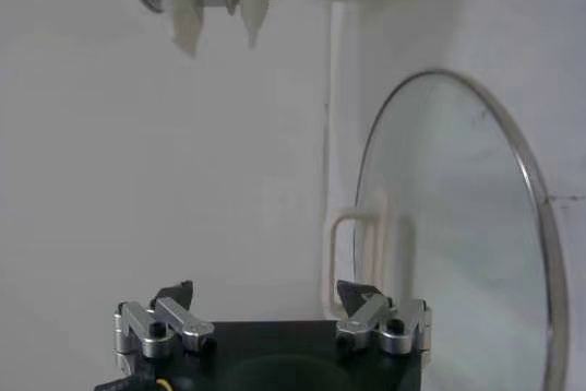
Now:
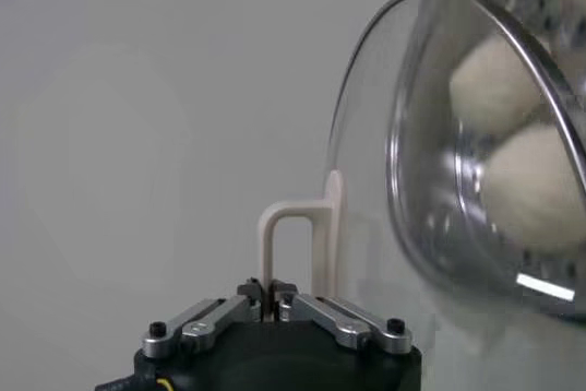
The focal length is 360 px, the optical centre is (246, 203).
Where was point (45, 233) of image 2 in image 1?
out of view
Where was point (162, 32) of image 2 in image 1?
out of view
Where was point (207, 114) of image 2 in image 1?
[77, 23]
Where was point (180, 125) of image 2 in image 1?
[56, 38]
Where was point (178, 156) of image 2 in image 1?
[61, 67]
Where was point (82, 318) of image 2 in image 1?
[15, 234]
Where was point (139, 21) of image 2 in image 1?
out of view
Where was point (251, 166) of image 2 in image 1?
[126, 63]
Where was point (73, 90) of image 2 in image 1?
out of view
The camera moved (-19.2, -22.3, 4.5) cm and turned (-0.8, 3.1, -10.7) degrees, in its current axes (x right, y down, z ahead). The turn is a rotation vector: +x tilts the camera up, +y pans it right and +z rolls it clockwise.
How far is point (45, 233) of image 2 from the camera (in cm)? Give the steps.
Match in image 1: out of view, so can't triangulate
Depth by eye ≈ 55.7 cm
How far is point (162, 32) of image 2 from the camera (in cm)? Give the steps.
Match in image 1: out of view, so can't triangulate
Depth by eye ≈ 49.9 cm
